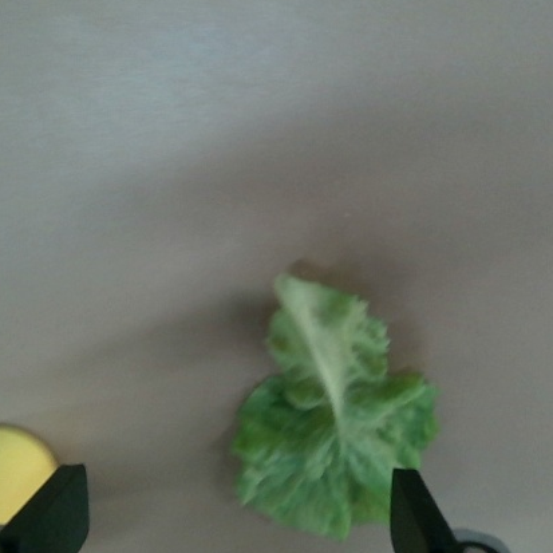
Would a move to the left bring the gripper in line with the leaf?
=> no
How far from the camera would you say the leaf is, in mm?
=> Roughly 276 mm.
